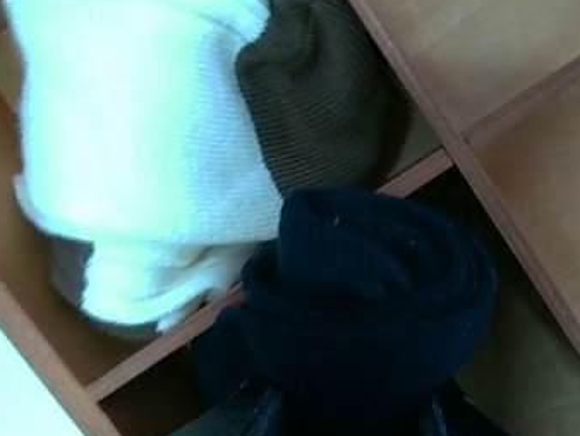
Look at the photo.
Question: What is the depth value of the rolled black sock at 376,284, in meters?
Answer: About 0.107 meters from the camera.

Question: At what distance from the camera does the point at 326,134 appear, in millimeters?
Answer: It's roughly 136 millimeters from the lens.

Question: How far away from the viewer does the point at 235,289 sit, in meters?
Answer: Maybe 0.125 meters.

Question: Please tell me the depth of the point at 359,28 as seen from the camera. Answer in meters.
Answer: 0.123 meters from the camera.

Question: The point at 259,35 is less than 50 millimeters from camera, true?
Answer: No

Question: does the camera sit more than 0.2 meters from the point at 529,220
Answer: No

